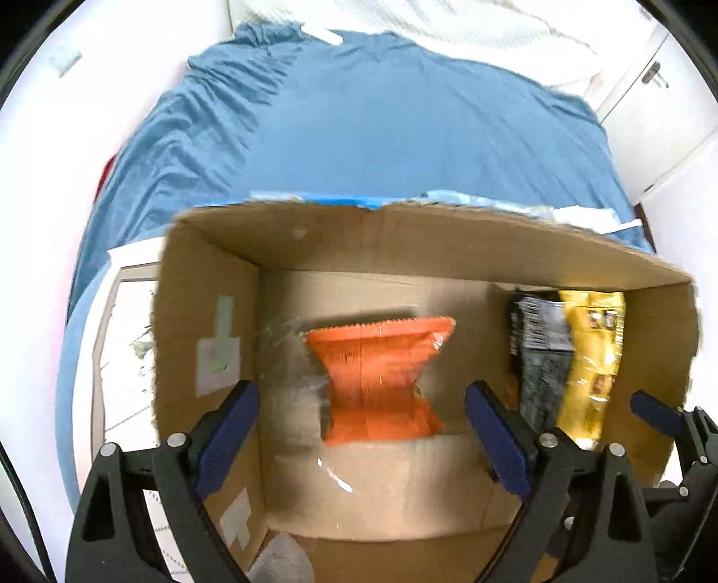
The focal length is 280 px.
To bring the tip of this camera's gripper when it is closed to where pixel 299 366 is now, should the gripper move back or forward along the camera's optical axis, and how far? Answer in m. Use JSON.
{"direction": "forward", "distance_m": 0.049}

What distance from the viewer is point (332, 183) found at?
0.47 metres

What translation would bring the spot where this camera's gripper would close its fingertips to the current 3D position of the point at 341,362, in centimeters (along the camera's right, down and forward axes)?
(-1.1, -0.2, 2.0)

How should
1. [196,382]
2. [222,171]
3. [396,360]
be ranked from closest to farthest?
[196,382]
[396,360]
[222,171]

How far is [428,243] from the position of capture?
0.358 feet

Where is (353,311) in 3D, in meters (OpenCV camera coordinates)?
(-0.006, 0.005, 0.182)

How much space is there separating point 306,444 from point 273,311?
0.10 metres

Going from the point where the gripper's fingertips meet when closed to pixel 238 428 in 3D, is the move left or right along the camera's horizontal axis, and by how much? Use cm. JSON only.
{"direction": "left", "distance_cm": 4.5}

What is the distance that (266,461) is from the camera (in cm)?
17.6

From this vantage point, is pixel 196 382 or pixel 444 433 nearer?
pixel 196 382

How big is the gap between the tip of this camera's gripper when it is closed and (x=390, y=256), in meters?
0.06

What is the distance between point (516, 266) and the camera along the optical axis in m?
0.13

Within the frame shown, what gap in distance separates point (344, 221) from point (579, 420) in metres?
0.20

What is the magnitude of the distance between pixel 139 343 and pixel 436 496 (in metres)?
0.27

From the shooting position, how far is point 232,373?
5.63 inches

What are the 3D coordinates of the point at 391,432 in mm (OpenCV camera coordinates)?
(17, 76, 148)

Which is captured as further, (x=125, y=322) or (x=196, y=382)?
(x=125, y=322)

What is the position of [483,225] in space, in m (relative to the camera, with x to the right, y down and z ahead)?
(0.041, -0.026, 0.083)

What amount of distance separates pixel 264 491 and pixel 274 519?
3.2 cm

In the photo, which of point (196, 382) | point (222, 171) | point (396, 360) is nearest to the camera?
point (196, 382)

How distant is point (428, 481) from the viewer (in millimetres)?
180

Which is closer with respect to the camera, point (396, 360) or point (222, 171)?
point (396, 360)

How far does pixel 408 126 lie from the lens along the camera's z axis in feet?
1.70

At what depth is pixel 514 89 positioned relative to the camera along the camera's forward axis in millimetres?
591

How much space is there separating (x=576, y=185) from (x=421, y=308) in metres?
0.71

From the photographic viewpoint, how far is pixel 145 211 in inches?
15.81

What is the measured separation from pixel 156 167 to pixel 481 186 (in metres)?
0.70
